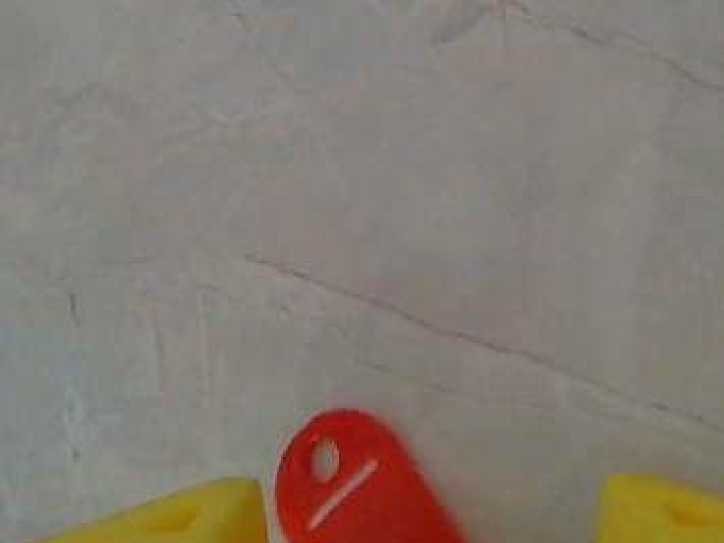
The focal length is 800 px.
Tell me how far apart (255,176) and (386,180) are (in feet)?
0.09

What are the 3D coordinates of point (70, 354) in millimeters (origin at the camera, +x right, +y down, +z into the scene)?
(-53, 15, 151)

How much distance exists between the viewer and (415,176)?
123 millimetres

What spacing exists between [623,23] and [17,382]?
0.12 meters

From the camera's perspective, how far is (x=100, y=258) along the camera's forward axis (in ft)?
0.50

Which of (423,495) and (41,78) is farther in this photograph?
(41,78)

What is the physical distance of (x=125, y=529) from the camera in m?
0.08

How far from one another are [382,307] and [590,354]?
1.27 inches

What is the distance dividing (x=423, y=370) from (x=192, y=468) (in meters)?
0.04

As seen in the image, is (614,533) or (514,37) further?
(514,37)

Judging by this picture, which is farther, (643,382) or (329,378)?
(329,378)

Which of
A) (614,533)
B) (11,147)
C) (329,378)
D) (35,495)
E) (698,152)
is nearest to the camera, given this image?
(614,533)

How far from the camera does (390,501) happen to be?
110 millimetres

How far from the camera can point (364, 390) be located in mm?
120

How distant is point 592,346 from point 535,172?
0.086 ft

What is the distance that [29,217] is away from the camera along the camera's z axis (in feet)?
0.55

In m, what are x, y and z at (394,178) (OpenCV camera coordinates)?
(0.005, -0.015, 0.125)

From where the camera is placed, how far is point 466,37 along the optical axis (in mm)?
124

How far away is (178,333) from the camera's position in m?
0.14

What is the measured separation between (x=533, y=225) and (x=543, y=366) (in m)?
0.02

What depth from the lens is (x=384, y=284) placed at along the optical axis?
122 mm

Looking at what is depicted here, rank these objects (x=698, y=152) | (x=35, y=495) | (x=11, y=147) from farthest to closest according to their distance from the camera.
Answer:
(x=11, y=147) → (x=35, y=495) → (x=698, y=152)

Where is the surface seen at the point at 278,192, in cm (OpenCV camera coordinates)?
(-1.4, -1.3, 13.6)
